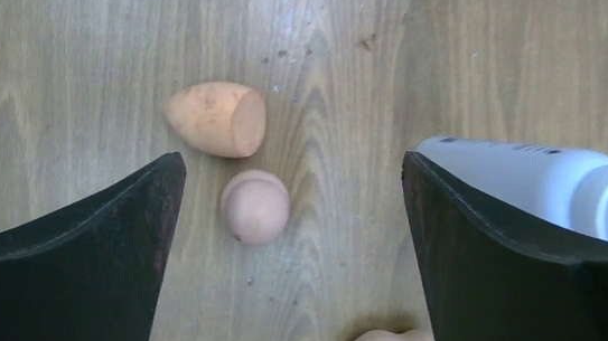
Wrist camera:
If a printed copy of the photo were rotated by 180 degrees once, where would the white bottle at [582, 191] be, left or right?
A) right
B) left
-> B) left
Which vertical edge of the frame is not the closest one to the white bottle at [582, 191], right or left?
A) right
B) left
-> B) left
